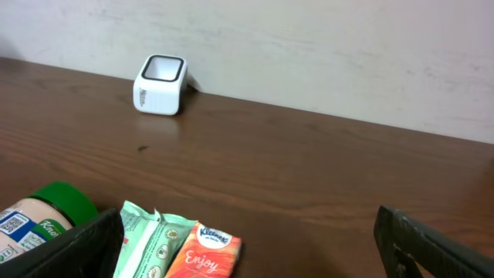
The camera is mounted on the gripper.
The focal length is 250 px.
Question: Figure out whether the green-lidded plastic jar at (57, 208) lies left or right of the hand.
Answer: left

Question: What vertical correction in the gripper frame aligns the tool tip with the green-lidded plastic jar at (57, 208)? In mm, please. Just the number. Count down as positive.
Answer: 72

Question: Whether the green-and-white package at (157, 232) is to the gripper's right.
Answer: no

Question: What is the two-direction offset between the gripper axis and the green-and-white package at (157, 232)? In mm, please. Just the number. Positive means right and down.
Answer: -83, 107

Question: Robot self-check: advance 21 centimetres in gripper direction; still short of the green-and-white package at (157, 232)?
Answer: no

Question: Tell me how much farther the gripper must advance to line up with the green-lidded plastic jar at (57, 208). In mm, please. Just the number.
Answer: 95

